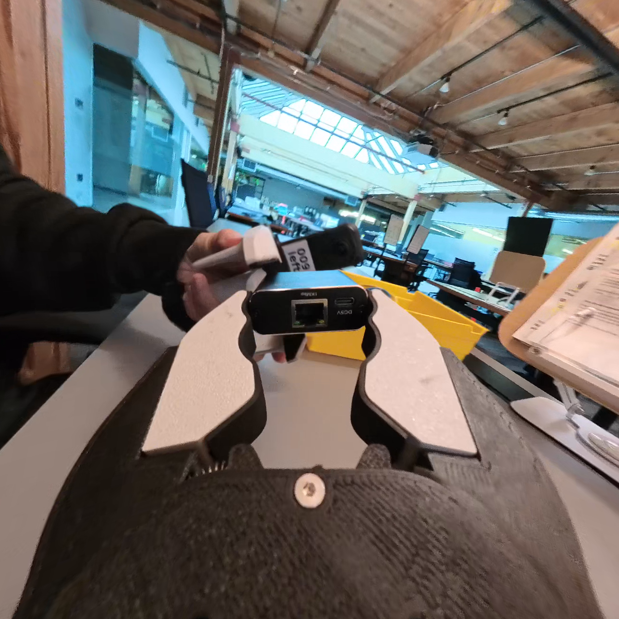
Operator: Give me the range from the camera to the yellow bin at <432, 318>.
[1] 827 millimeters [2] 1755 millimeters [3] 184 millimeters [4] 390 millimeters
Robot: 4
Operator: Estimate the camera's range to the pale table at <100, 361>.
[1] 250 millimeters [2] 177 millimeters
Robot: 1
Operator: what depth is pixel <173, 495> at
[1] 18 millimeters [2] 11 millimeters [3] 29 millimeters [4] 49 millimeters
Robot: 4
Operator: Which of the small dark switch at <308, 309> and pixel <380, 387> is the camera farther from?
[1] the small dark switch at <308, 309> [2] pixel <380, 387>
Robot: 1
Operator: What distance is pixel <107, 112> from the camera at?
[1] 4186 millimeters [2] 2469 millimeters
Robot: 1
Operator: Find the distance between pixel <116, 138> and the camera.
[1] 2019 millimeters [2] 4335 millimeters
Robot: 2
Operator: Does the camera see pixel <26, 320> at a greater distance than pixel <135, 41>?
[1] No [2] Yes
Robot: 1
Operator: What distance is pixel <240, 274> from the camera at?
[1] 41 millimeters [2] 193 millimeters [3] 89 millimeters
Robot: 2
